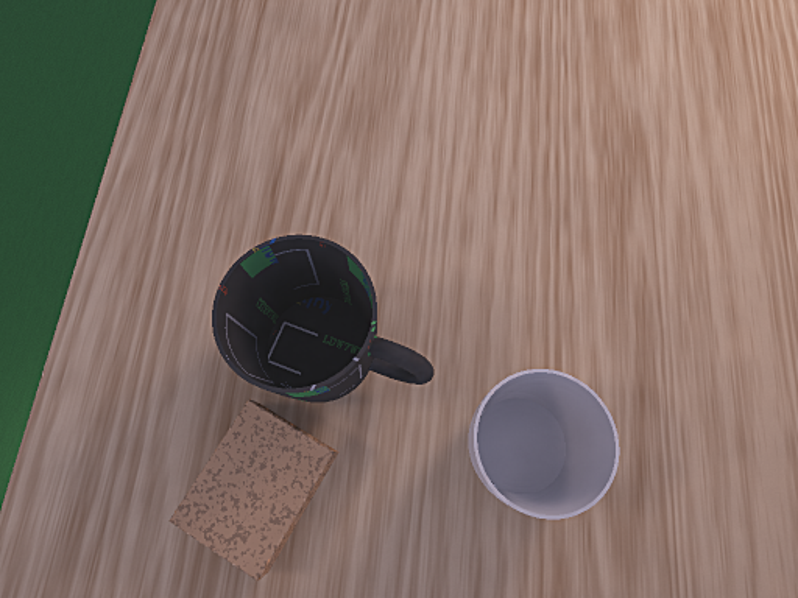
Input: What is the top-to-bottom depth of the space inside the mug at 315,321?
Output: Approx. 7.6 cm
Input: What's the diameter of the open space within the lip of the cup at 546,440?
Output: Approx. 6.3 cm
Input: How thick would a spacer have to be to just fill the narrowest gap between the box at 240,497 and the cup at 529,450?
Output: Approx. 6.9 cm
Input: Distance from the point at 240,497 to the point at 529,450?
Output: Approx. 15.5 cm
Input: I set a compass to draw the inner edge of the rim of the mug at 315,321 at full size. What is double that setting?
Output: Approx. 7.0 cm
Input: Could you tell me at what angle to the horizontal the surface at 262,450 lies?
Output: Approx. 0 deg
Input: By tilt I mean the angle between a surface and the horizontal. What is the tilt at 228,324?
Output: Approx. 88 deg
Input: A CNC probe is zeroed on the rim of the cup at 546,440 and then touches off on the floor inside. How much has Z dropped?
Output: Approx. 5.5 cm
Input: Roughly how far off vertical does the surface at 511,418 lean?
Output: Approx. 90 deg
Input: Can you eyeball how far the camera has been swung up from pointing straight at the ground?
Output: Approx. 18 deg
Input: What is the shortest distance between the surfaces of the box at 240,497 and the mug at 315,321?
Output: Approx. 1.1 cm
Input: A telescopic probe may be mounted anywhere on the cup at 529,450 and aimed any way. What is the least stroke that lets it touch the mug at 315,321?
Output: Approx. 2.6 cm
